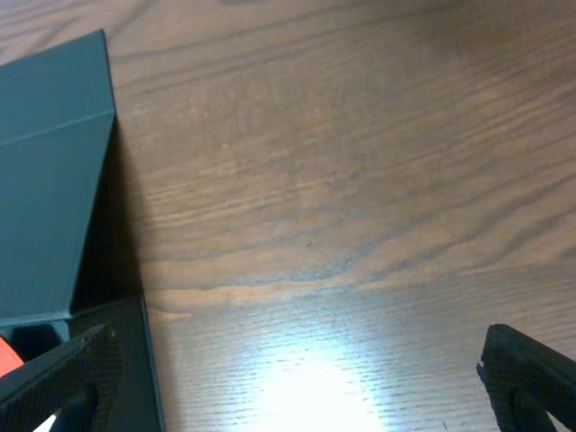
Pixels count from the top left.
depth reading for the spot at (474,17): 266 mm
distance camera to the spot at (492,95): 264 mm
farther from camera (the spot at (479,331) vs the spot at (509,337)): The spot at (479,331)
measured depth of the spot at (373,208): 289 mm
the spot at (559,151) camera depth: 254 mm
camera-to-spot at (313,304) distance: 303 mm
